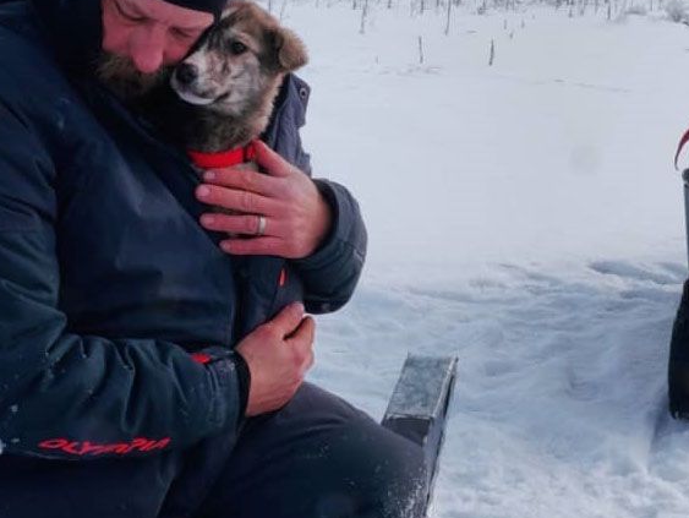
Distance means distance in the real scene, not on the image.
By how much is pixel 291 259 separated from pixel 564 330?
7.62 ft

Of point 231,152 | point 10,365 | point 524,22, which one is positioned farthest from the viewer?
point 524,22

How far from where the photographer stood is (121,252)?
1.57 metres

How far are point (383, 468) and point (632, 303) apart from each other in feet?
8.03

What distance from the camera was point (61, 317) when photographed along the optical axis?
1.50 metres

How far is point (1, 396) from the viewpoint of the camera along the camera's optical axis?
4.74 feet

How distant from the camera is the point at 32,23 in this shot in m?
1.60

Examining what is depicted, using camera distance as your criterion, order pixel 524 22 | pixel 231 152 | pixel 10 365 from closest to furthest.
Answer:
1. pixel 10 365
2. pixel 231 152
3. pixel 524 22

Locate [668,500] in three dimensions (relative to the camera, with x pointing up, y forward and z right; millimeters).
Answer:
(-604, 2672, 813)

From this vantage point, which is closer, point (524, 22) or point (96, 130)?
point (96, 130)

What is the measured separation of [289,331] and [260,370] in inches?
4.5

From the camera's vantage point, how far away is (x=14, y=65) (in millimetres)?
1511

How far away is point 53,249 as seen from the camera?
1535 millimetres

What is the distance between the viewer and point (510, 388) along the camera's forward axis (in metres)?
3.47

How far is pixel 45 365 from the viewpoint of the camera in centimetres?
146

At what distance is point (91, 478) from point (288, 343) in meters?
0.39

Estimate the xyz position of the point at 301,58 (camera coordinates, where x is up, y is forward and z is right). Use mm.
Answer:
(398, 2109, -85)

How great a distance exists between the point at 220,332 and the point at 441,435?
3.08ft

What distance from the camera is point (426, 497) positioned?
7.23 feet

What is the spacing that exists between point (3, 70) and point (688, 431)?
2.22 m

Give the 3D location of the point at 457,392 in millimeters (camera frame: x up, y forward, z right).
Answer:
(-434, 3484, 367)

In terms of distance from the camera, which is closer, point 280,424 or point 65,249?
point 65,249

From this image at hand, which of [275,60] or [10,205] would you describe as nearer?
[10,205]
